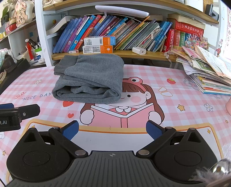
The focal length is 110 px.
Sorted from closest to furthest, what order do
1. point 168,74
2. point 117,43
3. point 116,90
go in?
point 116,90 → point 168,74 → point 117,43

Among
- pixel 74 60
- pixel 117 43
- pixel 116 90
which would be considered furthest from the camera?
pixel 117 43

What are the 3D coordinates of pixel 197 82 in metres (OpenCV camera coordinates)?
(0.343, -0.054, 0.331)

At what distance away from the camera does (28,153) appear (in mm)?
44

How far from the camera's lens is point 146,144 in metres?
0.19

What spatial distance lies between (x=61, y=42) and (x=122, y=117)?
1.720 feet

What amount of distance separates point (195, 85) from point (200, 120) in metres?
0.19

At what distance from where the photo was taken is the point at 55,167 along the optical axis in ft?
0.13

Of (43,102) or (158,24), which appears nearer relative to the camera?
(43,102)

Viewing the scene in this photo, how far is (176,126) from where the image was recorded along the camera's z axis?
212 millimetres

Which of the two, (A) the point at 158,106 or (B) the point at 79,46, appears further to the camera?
(B) the point at 79,46

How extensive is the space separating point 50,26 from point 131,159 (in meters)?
0.71

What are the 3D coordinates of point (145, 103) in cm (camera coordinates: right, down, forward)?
(8.8, 1.9, 27.6)

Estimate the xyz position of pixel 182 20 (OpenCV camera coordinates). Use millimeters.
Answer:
(350, -378, 348)

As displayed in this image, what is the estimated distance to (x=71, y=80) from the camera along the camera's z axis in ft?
0.86

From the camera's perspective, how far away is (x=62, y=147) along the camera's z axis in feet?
0.20

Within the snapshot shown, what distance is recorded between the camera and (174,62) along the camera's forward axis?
0.45 m

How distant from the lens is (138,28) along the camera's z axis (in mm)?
432

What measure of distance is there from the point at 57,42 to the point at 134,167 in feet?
2.12

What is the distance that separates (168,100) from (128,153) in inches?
10.72

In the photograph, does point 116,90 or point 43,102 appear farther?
point 43,102

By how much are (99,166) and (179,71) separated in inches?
20.26

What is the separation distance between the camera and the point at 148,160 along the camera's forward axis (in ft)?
0.16
